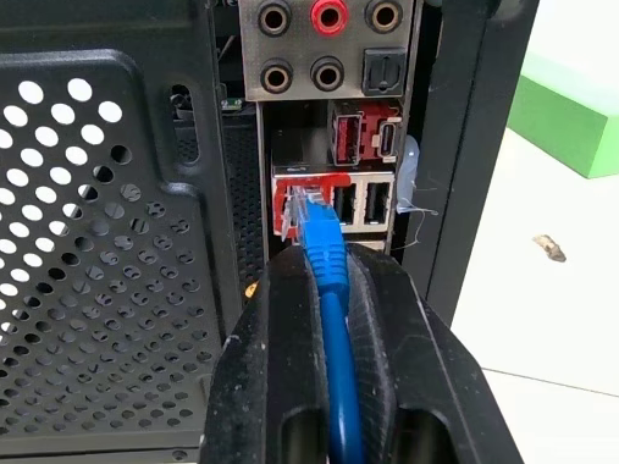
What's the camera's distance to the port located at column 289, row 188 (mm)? 121 millimetres.
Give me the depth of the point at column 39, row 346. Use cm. 14.3 centimetres.
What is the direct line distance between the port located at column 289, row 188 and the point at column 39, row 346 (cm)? 9.3 centimetres.
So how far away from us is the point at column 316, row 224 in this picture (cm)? 9.9 centimetres.
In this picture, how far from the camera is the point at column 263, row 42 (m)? 0.099 metres.
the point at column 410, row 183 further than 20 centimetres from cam No.
